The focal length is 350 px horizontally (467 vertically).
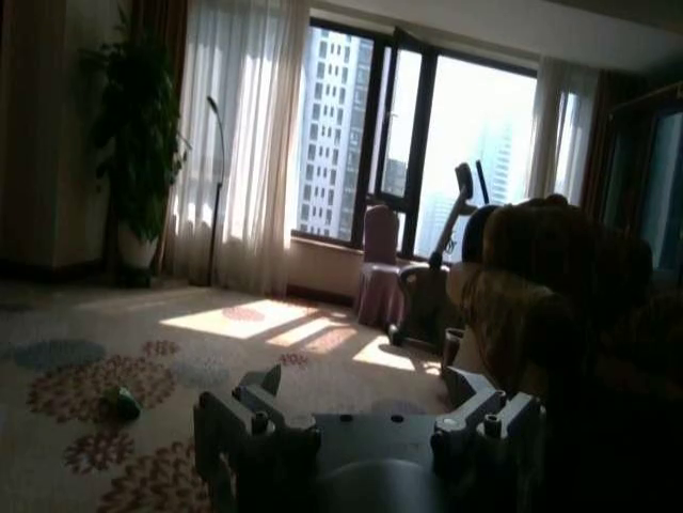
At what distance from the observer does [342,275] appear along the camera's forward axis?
3939 millimetres

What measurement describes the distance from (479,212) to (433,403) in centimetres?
91.4

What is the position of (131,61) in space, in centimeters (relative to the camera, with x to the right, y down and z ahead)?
(-178.5, -124.9, 288.0)

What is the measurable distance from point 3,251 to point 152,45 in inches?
67.71

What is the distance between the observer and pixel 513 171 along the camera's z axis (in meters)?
4.043

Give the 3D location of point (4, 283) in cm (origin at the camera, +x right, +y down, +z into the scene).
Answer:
(-257.9, 12.9, 261.9)

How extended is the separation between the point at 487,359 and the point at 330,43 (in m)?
3.338

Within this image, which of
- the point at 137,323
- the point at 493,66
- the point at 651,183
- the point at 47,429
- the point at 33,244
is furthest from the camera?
the point at 493,66

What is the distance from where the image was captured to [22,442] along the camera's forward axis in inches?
48.13

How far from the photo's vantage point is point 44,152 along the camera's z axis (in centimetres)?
271.0

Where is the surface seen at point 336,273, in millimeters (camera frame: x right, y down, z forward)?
(-99, 102, 3936)

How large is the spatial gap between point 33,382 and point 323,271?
266.3 centimetres

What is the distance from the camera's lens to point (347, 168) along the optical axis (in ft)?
13.176

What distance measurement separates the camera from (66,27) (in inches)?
105.39

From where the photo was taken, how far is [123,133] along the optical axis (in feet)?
9.284

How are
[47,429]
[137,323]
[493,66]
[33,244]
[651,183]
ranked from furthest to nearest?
[493,66] → [651,183] → [33,244] → [137,323] → [47,429]

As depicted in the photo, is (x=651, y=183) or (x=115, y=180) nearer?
(x=115, y=180)

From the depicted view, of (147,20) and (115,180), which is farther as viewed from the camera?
(147,20)

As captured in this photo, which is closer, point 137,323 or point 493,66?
point 137,323

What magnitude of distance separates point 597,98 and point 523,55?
0.872 m

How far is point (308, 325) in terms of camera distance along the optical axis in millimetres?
3068

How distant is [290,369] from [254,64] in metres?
2.636

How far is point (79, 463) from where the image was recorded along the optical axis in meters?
1.182
